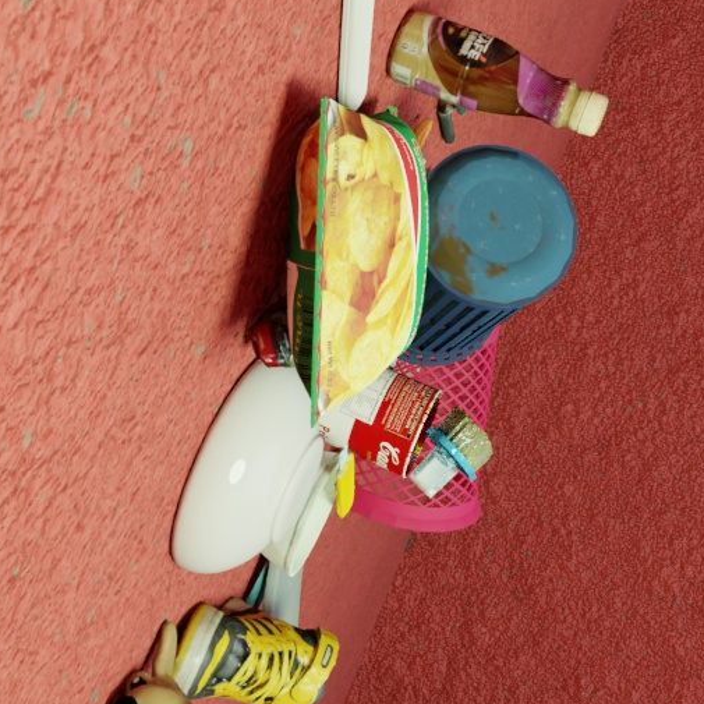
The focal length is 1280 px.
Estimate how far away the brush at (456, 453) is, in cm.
115.8
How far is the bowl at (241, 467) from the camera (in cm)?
97.4
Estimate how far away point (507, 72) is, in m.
0.946
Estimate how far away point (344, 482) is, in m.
1.125
